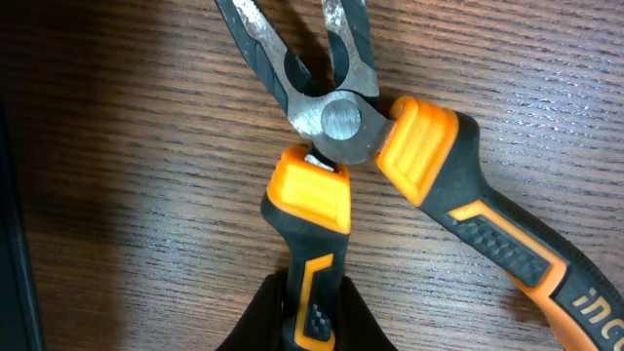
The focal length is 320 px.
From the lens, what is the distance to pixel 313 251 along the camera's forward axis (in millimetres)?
74

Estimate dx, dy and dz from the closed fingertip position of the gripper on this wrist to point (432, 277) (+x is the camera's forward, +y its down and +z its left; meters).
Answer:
(0.001, -0.003, -0.038)

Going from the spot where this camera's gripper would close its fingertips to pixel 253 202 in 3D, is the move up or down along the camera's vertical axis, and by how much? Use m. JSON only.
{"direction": "up", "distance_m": 0.027}

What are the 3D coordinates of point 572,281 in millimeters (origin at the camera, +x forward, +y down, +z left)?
(74, 25, -62)

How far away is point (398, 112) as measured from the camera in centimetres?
6.9

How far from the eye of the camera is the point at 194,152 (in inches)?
3.31

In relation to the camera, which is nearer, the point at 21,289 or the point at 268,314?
the point at 268,314

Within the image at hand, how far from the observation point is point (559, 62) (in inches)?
2.94

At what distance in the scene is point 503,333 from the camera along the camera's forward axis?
103mm

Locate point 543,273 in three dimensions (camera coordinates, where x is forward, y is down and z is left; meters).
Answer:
(0.074, 0.024, -0.056)

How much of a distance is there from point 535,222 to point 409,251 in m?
0.03

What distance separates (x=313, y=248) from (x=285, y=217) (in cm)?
1.0

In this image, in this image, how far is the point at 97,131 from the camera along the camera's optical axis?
8.3 centimetres

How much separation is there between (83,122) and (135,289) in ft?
0.18

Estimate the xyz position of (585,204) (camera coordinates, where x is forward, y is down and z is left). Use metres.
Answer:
(0.087, 0.008, -0.077)

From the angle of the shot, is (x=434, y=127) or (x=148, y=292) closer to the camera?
(x=434, y=127)

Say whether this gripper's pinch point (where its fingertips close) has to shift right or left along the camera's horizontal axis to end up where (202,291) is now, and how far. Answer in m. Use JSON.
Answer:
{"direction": "left", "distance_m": 0.034}

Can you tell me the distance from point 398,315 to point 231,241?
5.8 cm

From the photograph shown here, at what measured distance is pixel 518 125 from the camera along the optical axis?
8.0 cm

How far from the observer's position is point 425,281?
9.7 cm

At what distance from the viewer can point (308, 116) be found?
2.61 inches

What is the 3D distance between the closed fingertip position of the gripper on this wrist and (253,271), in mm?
18

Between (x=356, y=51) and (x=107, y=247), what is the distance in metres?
0.09

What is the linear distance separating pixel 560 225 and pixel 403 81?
2.46 inches
